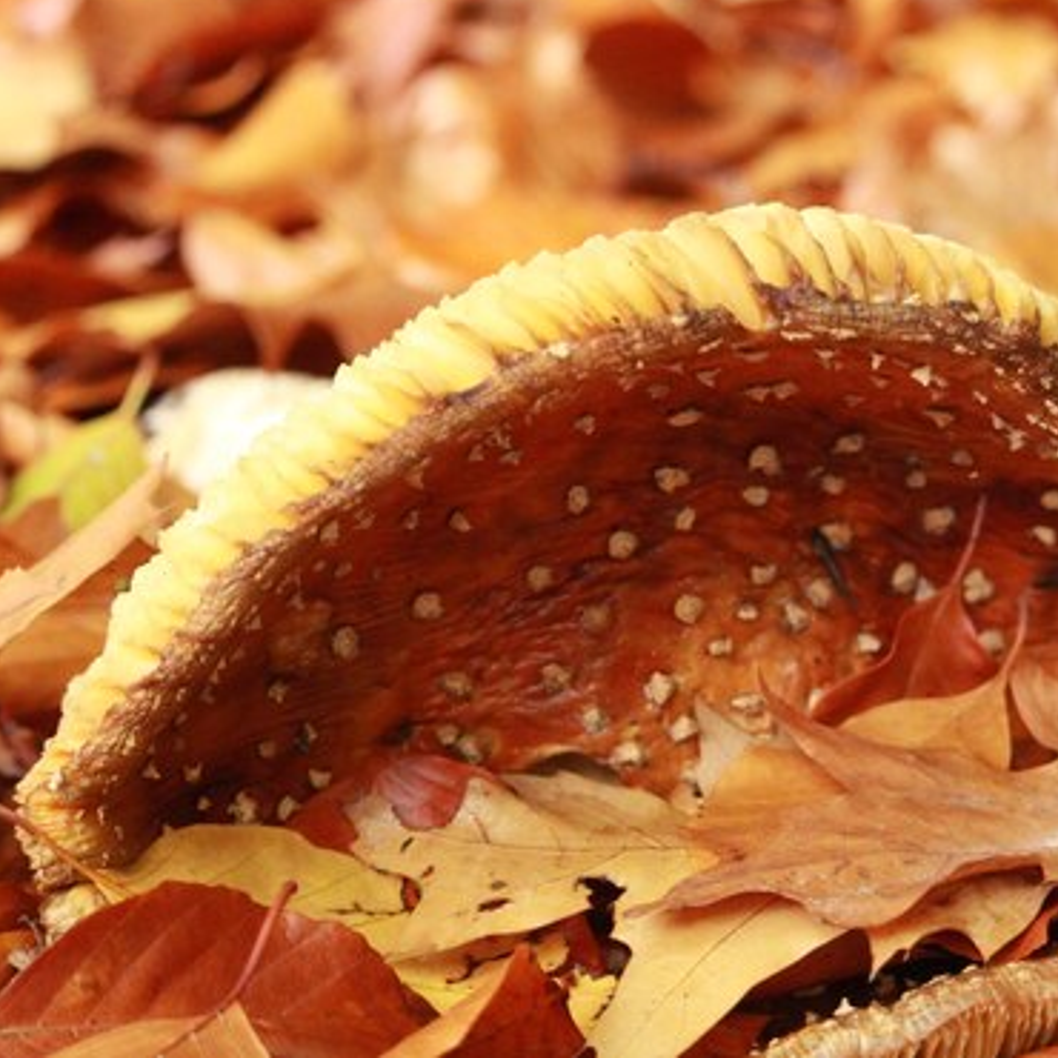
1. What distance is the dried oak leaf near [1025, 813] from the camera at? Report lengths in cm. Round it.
~35 centimeters
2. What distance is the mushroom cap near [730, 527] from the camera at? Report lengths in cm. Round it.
~37 centimeters
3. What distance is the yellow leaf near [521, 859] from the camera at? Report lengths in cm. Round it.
~36 centimeters
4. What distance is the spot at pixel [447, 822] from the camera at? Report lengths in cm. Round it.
~36 centimeters
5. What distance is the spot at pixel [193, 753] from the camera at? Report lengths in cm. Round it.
~35 centimeters
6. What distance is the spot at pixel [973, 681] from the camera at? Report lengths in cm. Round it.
~37 centimeters
